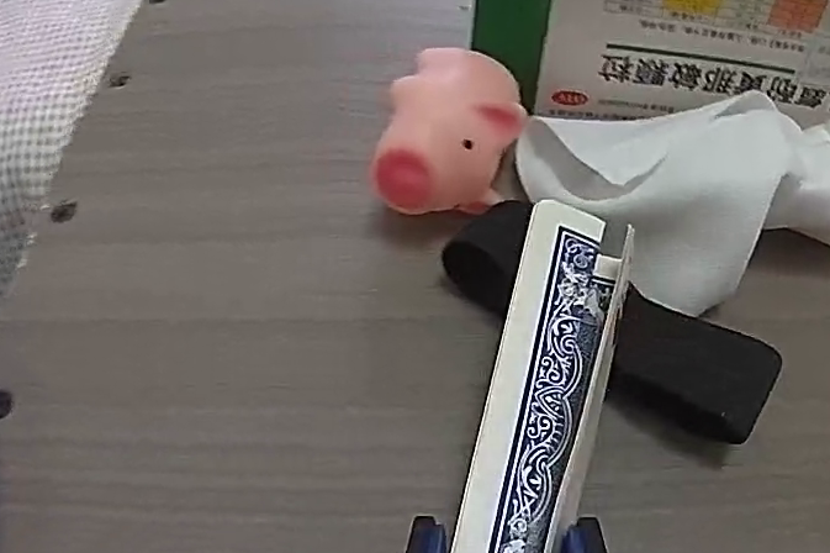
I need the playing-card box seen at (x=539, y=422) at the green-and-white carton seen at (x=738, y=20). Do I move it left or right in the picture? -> right
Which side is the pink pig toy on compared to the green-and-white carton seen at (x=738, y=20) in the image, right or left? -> left
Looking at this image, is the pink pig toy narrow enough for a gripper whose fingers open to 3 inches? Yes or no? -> yes
